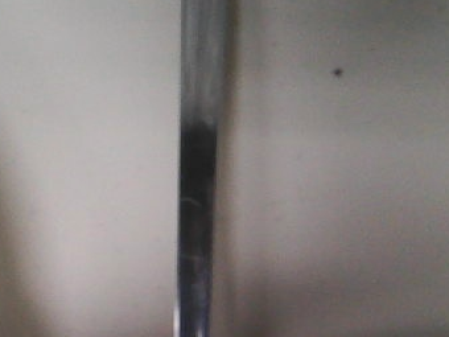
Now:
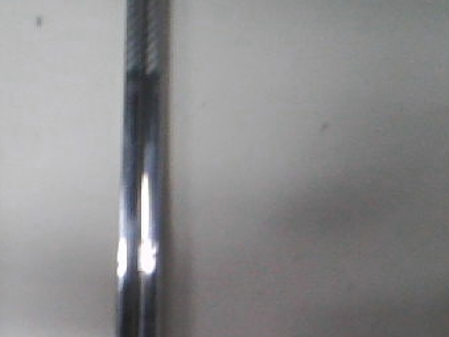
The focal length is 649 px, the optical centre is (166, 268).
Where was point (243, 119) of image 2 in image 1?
out of view
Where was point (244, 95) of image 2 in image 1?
out of view
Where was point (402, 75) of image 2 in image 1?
out of view
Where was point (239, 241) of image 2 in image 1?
out of view
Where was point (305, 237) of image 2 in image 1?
out of view
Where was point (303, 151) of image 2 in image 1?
out of view
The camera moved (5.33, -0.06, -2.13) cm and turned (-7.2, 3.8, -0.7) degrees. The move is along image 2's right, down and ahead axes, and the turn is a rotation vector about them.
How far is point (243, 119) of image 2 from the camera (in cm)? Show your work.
Match in image 1: out of view, so can't triangulate
Depth by eye ≈ 14.4 cm
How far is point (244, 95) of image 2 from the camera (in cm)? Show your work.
Match in image 1: out of view, so can't triangulate
Depth by eye ≈ 14.3 cm
